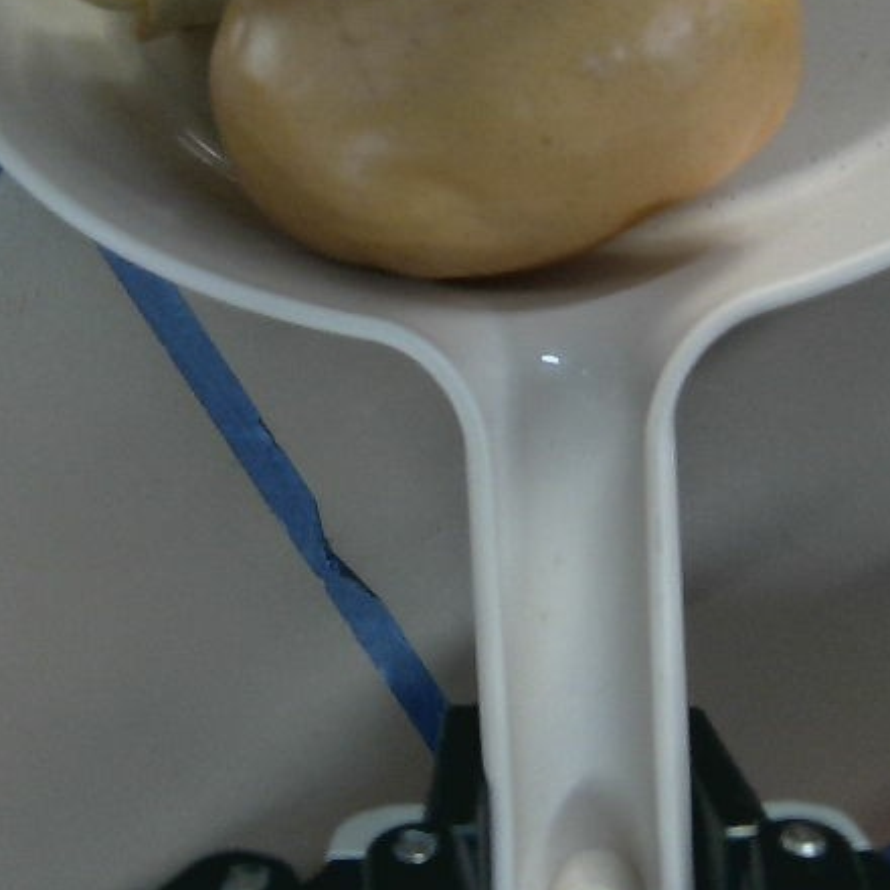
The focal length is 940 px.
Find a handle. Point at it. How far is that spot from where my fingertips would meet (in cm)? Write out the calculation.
Where the fingertips would meet: pixel (576, 771), depth ≈ 16.0 cm
Handle: pixel (571, 476), depth ≈ 14.3 cm
Forward = object depth - fingertip depth = 14.3 - 16.0 = -1.7 cm
Right of the fingertips ≈ -0.2 cm
Down from the fingertips ≈ -5.1 cm
Total distance = √(forward² + right² + down²) = √((-1.7)² + (-0.2)² + (-5.1)²) = 5.4 cm
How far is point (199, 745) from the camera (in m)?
0.219
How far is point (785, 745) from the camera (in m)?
0.204
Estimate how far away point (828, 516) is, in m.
0.194
